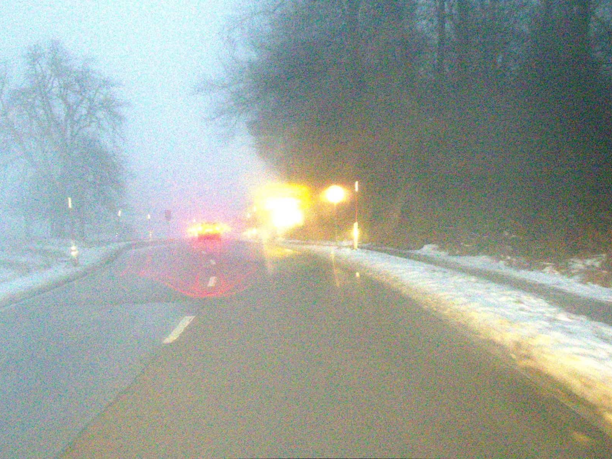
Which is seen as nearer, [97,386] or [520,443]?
[520,443]

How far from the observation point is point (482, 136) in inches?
1595

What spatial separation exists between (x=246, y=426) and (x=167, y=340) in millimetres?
6529

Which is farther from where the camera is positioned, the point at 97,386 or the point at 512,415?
the point at 97,386

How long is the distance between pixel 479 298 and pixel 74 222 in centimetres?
2228

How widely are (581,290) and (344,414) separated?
15.4 metres

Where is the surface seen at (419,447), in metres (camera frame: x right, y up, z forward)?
(0.73, -1.40, 8.50)

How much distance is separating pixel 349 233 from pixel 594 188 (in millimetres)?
10053

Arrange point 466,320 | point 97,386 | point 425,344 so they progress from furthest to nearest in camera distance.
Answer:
point 466,320
point 425,344
point 97,386

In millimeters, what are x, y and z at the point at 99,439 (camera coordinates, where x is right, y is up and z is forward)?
(-1411, -1422, 8976)

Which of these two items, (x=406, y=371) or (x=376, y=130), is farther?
(x=376, y=130)

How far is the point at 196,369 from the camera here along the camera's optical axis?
13.2 metres

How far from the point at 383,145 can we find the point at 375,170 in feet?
3.12

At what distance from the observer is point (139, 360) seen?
1392cm

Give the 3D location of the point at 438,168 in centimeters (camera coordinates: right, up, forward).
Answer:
(518, 239, 5137)

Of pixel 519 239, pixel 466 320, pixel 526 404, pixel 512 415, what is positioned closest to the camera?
pixel 512 415

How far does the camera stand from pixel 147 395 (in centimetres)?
1114

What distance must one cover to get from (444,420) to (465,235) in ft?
111

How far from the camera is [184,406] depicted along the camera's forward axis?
1043cm

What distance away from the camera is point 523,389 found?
11254 millimetres

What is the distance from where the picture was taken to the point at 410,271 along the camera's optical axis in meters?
28.3

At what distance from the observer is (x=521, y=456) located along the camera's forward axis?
817 centimetres

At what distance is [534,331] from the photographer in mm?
14860
